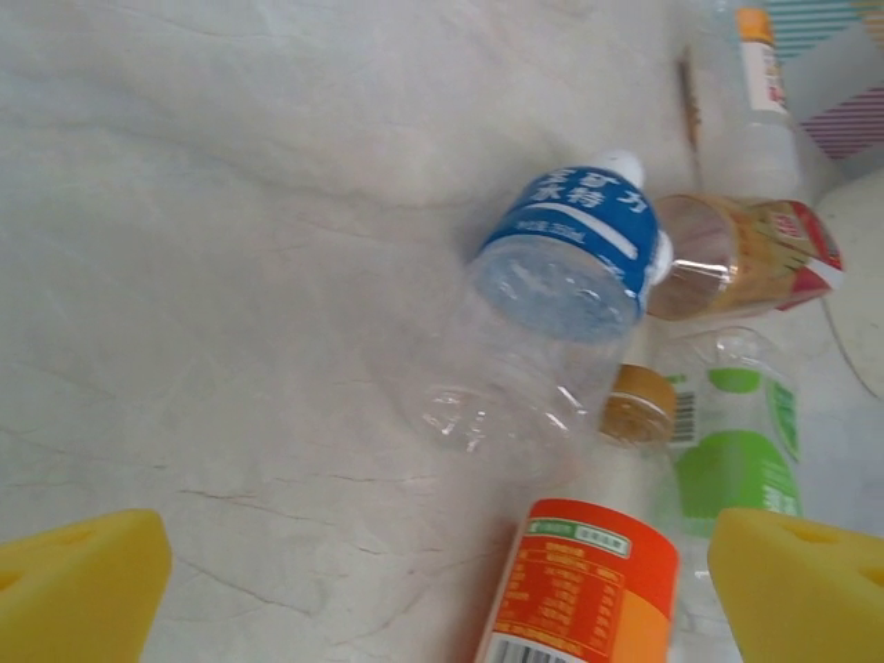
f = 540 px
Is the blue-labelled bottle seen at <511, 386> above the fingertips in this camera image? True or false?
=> True.
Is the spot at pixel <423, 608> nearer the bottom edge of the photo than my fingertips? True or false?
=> True.
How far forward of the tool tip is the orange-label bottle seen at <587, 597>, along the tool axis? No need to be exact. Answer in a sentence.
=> Counting only the direction the gripper points, the orange-label bottle seen at <587, 597> is ahead of the jaw tips by 2 inches.
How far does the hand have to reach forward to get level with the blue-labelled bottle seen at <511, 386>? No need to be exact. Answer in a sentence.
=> Ignoring sideways offset, the blue-labelled bottle seen at <511, 386> is ahead of the fingertips along the gripper's pointing direction by 3 inches.
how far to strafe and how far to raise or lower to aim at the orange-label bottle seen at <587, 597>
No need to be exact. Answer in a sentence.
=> The planar move that aligns the end effector with the orange-label bottle seen at <587, 597> is 2 inches right and 3 inches down.
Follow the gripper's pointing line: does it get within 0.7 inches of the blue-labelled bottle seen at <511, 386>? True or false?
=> False.
